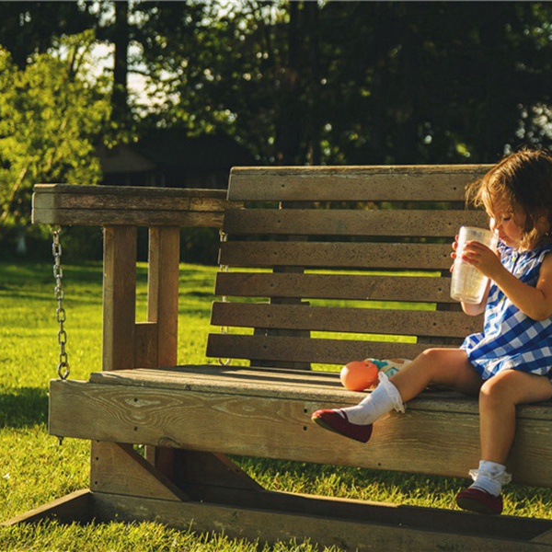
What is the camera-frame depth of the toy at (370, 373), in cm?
652.6
